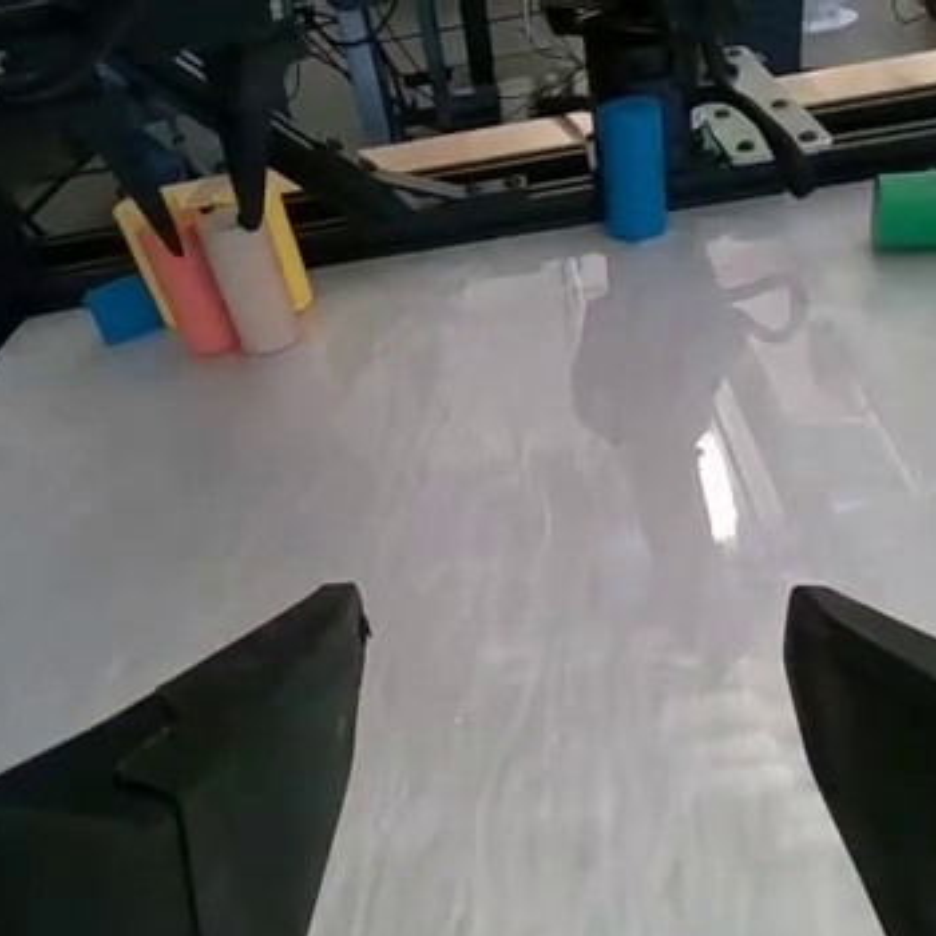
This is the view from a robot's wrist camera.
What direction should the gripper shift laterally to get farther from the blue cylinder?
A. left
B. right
A
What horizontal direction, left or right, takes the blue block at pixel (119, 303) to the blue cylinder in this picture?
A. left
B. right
B
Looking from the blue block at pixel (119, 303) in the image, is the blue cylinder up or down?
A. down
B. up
B
